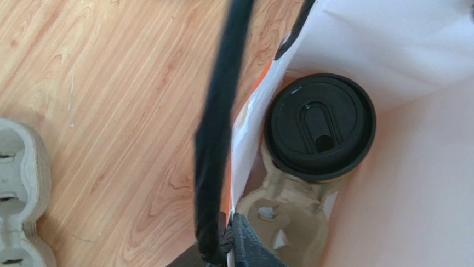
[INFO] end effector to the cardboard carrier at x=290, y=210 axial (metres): 0.125
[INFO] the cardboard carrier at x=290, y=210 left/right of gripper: right
